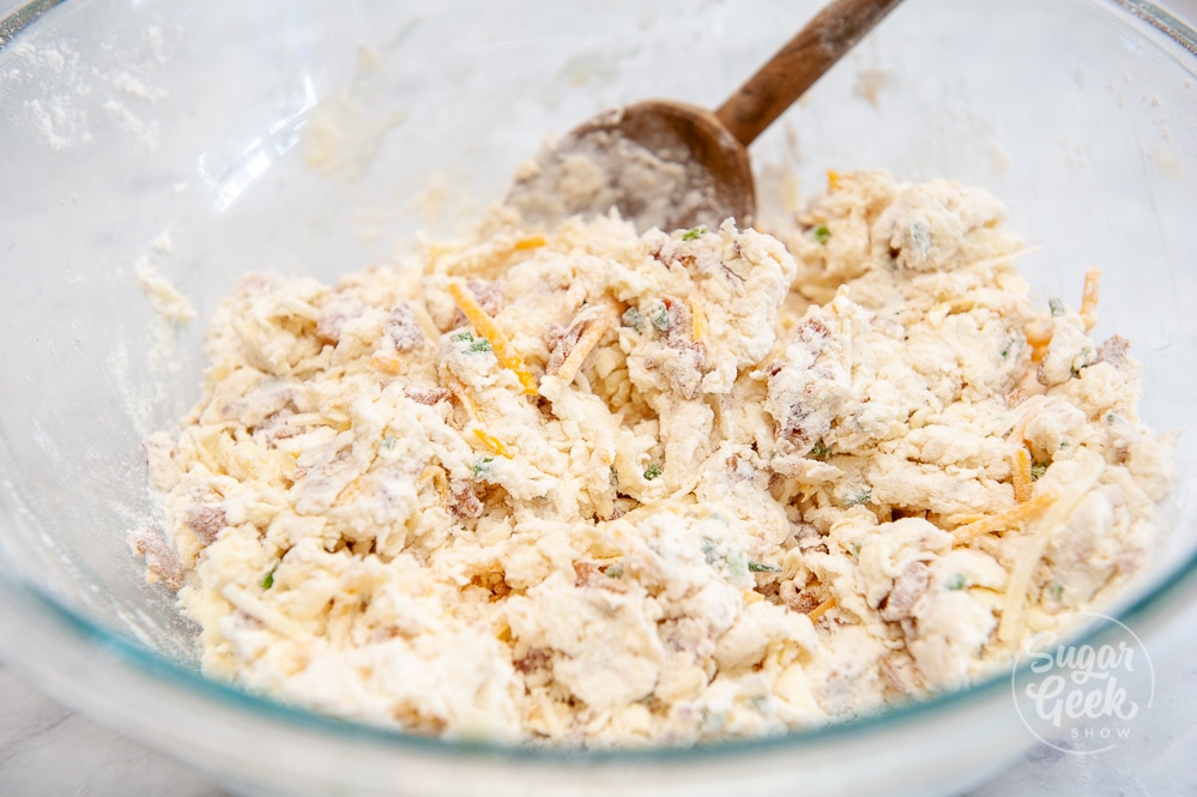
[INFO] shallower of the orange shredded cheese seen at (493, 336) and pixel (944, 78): the orange shredded cheese seen at (493, 336)
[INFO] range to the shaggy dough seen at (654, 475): 10.0 inches
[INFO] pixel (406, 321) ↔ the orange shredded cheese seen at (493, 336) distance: 0.9 inches
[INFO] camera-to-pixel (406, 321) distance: 10.5 inches
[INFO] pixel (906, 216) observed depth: 11.0 inches
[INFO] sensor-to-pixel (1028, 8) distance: 12.2 inches
